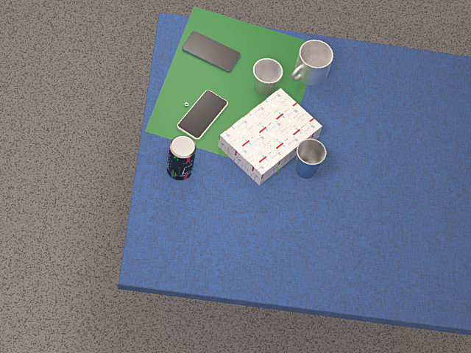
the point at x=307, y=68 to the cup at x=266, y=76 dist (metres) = 0.1
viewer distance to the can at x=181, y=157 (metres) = 3.3
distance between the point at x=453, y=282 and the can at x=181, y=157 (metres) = 0.8
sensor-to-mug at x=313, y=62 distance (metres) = 3.7
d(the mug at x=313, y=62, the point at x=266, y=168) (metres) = 0.4
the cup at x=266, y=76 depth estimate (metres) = 3.6
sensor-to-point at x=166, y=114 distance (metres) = 3.5
